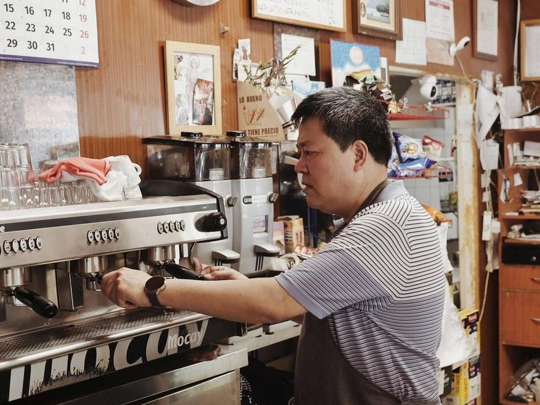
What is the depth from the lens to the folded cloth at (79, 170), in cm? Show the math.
Opposite edges: (37, 175), (106, 177)
Actual span parallel to the image plane ≈ 19.1 cm
Apparent span = √((106 − 37)² + (177 − 175)²) = 69 px
Focal length ≈ 820 px
Distance from the camera = focal length × actual span / apparent span = 820 × 19.1 / 69 = 227.0 cm
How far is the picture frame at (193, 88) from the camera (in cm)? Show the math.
Opposite edges: (191, 42), (194, 132)
Actual span parallel to the image plane ≈ 32.9 cm
Apparent span = √((194 − 191)² + (132 − 42)²) = 90 px
Distance from the camera = focal length × actual span / apparent span = 820 × 32.9 / 90 = 299.8 cm
